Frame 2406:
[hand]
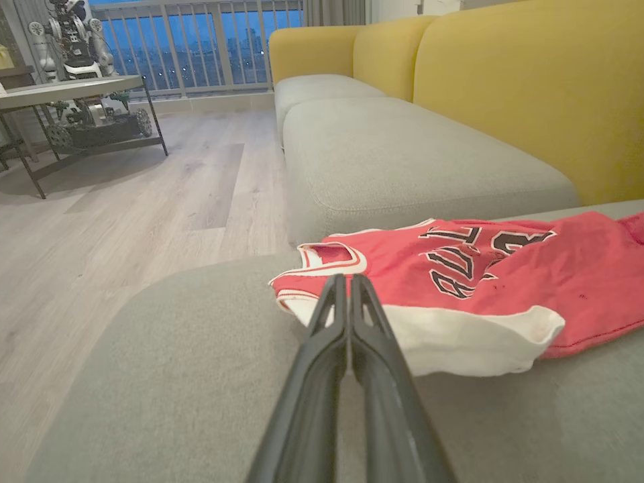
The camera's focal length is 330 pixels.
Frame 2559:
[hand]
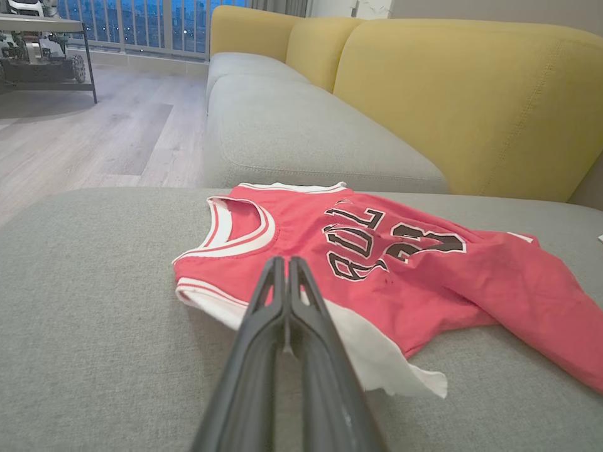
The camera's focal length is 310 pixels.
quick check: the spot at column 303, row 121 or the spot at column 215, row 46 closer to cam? the spot at column 303, row 121
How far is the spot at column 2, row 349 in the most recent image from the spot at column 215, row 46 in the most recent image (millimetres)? 2630 millimetres
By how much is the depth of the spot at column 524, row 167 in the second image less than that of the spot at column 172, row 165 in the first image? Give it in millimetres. 1132 millimetres
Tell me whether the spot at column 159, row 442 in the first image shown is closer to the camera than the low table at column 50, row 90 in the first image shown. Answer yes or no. yes
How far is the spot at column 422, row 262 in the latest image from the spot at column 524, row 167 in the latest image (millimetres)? 601 millimetres
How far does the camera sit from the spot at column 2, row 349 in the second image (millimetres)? 194 millimetres
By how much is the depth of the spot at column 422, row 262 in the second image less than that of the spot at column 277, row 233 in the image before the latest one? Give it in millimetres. 877 millimetres
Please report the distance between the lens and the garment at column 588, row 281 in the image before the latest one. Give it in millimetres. 274 millimetres
